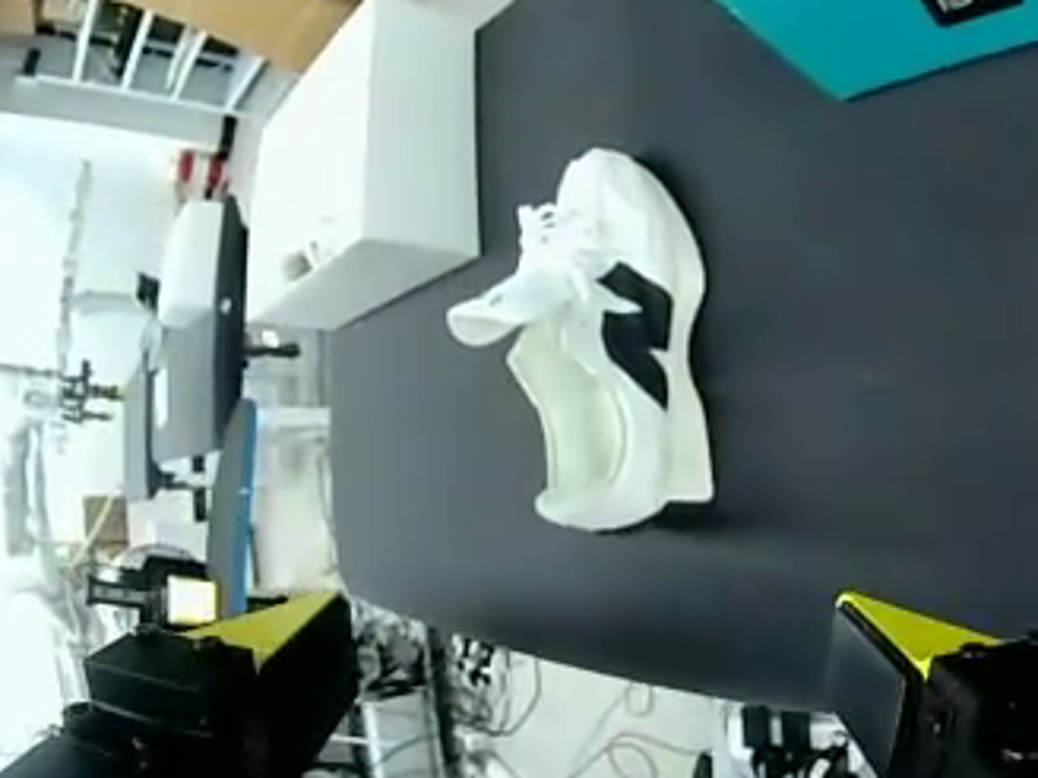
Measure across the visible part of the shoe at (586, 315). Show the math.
Actual size ≈ 24.2 cm
Edge pixels: (535, 208), (678, 504)
Apparent size = sqrt((678 - 535)^2 + (504 - 208)^2) = 329 px
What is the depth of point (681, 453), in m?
0.458
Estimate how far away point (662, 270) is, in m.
0.472
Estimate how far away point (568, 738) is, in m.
1.630
